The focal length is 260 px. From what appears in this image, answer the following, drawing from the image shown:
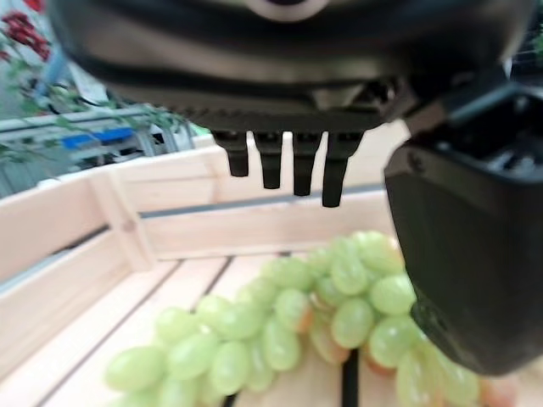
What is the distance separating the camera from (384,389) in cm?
13.5

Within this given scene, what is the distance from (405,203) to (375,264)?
0.345ft

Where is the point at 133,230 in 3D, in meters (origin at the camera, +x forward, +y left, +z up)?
(0.320, 0.186, -0.024)

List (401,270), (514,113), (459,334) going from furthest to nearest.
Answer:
(401,270), (459,334), (514,113)

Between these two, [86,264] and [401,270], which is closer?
[401,270]

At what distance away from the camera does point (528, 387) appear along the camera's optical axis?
11.7cm

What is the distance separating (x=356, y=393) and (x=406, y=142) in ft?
0.442

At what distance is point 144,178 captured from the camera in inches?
11.66

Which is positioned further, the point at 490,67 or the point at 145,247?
the point at 145,247

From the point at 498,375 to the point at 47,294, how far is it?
0.320 m

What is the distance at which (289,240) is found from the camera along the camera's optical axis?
28.8cm

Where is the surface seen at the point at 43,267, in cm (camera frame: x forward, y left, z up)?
(23.5, 22.1, -5.2)

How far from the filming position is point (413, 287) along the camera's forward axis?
0.263ft

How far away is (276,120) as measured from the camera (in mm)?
70

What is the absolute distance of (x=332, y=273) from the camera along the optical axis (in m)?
0.167

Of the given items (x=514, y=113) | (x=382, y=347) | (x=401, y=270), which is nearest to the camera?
(x=514, y=113)

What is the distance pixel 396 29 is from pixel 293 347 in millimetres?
153

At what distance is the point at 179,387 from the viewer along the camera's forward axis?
14.5cm

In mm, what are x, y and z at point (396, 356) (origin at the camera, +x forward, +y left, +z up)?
(125, -55, -71)

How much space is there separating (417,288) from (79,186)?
0.339 meters

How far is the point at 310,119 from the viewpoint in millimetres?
68

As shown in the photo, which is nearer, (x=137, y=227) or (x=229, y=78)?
(x=229, y=78)

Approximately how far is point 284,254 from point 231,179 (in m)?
0.101
